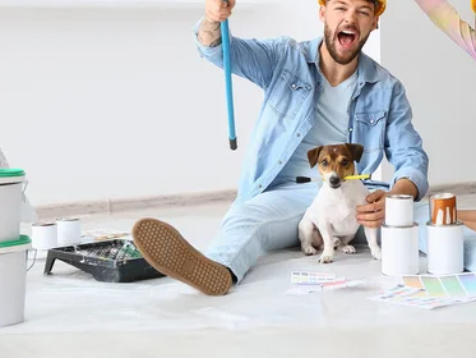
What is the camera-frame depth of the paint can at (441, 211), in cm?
286.3
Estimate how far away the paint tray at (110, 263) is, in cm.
292.0
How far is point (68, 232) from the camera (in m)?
3.141
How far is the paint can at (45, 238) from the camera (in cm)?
317.8
